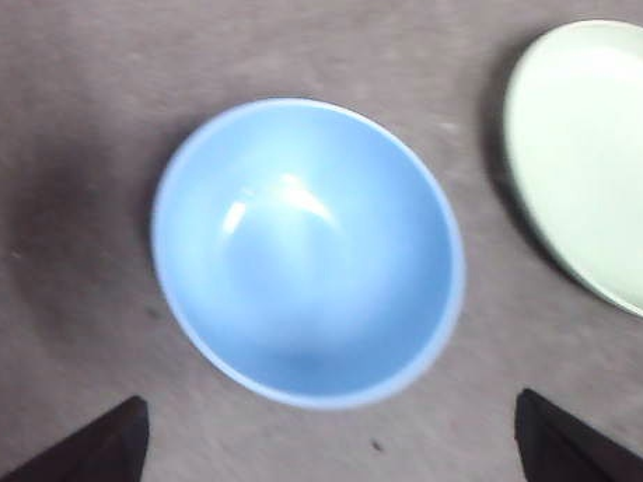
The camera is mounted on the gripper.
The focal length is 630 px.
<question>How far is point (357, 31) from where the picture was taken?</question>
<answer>39 centimetres</answer>
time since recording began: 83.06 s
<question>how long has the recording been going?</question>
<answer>83.06 s</answer>
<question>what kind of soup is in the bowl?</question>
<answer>there's no soup in it, the bowl is empty.</answer>
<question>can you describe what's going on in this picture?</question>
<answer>a shiny light blue bowl sits on a brownish-grey surface, with a pale green plate partly cut off at the right edge. the dark tips of a gripper poke in from the two bottom corners.</answer>
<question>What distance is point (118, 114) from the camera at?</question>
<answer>33 centimetres</answer>
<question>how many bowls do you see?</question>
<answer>there's just one bowl.</answer>
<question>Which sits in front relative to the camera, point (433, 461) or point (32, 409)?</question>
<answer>point (32, 409)</answer>
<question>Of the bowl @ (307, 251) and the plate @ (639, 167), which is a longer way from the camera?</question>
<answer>the plate</answer>
